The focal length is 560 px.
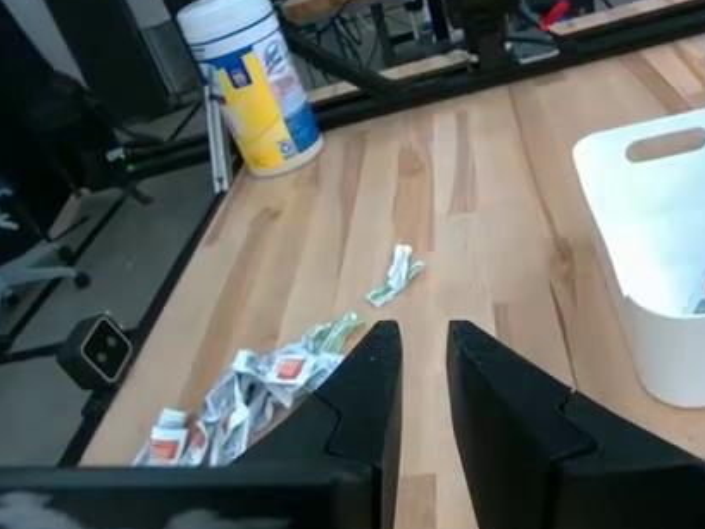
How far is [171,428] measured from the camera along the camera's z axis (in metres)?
0.418

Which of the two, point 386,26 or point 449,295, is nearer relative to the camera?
point 449,295

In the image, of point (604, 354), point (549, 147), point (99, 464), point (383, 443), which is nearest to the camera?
point (383, 443)

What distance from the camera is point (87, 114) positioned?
0.857 meters

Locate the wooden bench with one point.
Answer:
(488, 173)

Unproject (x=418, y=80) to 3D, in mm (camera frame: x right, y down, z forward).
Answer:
(93, -258, 775)

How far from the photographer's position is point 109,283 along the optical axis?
2.511 meters

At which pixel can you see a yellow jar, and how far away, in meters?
(250, 76), 0.644 meters

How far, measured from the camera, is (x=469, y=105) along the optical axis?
0.702 m

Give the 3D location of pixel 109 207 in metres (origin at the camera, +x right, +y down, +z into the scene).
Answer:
(-1.359, -0.321, 3.204)

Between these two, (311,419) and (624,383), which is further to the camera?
(624,383)

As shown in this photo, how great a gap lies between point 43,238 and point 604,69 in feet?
9.142

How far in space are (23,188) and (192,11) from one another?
2.696 m

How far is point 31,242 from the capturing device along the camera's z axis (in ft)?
8.976

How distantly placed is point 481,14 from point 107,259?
243.3 centimetres

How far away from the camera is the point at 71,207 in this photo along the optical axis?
10.714 feet

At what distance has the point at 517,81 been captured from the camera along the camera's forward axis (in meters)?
0.717

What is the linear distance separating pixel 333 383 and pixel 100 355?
448mm

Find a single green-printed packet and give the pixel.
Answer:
(392, 273)

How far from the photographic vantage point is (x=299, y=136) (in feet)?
2.305
